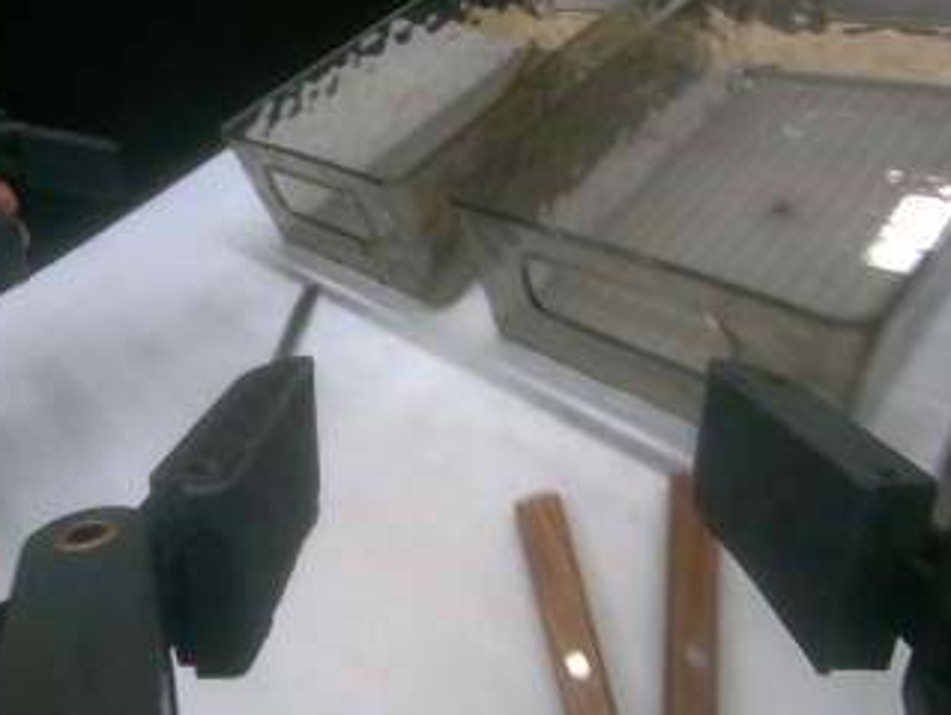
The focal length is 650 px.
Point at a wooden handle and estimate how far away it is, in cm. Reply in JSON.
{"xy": [692, 542], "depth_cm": 20.4}
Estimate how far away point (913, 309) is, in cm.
19.6
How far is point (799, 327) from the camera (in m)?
0.171
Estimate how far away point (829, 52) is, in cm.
36.4
